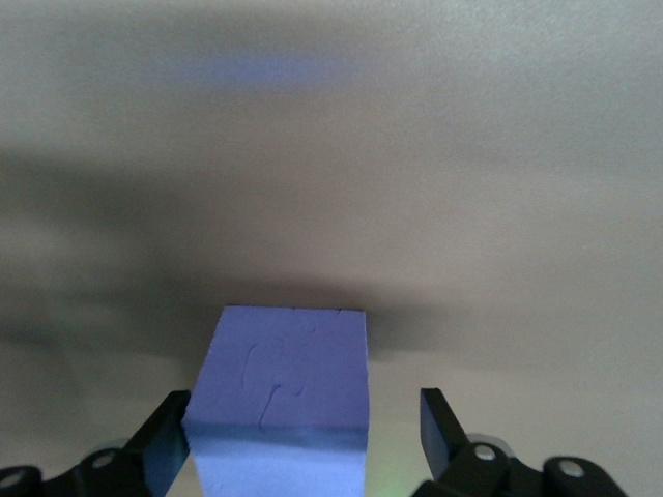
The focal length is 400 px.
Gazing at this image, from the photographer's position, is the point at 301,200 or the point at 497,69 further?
the point at 301,200

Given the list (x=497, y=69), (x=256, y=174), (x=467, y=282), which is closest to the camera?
(x=497, y=69)

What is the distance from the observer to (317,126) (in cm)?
13.4

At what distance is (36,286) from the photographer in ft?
0.57

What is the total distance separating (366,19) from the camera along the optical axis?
11.7 centimetres

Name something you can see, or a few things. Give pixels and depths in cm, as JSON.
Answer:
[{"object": "purple foam cube", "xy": [281, 398], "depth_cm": 13.3}]

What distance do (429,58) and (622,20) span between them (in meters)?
0.06

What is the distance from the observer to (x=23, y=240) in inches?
6.36

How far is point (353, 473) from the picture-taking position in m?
0.13

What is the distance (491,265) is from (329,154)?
7.8 cm

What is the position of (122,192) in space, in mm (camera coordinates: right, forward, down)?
(-79, 149, -22)

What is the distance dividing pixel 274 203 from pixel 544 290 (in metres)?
0.12

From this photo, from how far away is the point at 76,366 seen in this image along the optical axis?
20.0 centimetres

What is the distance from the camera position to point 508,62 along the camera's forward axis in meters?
0.12

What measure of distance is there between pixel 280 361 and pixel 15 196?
0.12 meters

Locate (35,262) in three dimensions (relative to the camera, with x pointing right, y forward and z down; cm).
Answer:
(-12.5, 16.7, 0.5)

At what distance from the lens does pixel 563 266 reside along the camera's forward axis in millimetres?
159

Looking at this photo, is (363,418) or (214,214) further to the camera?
(214,214)
